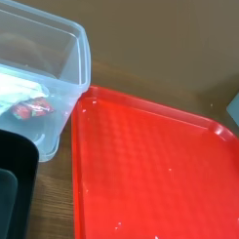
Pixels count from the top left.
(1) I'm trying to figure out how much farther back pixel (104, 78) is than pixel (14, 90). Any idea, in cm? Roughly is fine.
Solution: 29 centimetres
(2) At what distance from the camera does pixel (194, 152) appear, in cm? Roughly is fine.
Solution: 49 centimetres
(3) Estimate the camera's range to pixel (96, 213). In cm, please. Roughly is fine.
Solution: 32 centimetres
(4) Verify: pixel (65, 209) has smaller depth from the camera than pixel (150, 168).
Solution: Yes
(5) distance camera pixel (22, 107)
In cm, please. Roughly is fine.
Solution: 30 centimetres
